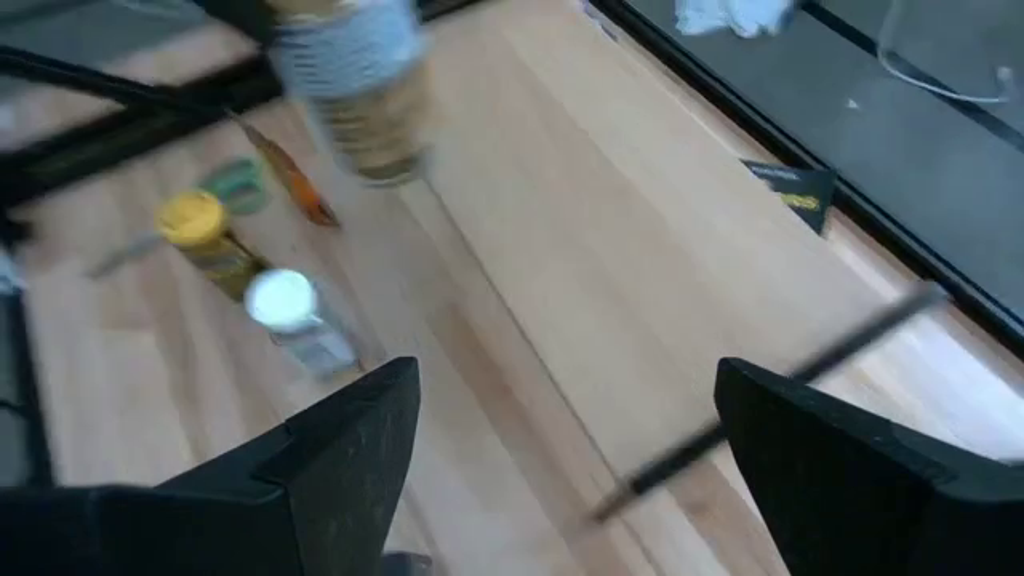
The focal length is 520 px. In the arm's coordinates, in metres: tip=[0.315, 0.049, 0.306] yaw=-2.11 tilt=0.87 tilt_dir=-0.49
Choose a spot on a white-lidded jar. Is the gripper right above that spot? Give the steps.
White-lidded jar: pixel (285, 306)
Going straight down, the gripper lands at: (560, 524)
Gap right in the image ~ -0.188 m
Gap up in the image ~ 0.130 m
Image right, in the arm's axes = (cos(yaw), sin(yaw)) = (cos(-2.11), sin(-2.11)) = (-0.513, -0.858)
Image up, in the arm's axes = (-sin(yaw), cos(yaw)) = (0.858, -0.513)
Move = gap right * image right + gap up * image up = -0.188 * (-0.513, -0.858) + 0.130 * (0.858, -0.513) = (0.208, 0.095) m
Target = tip + move = (0.315, 0.049) + (0.208, 0.095) = (0.523, 0.144) m
Length of the move = sqrt(0.208**2 + 0.095**2) = 0.229 m
Lined up (within 0.02 m)? 0.229 >= 0.02, so no
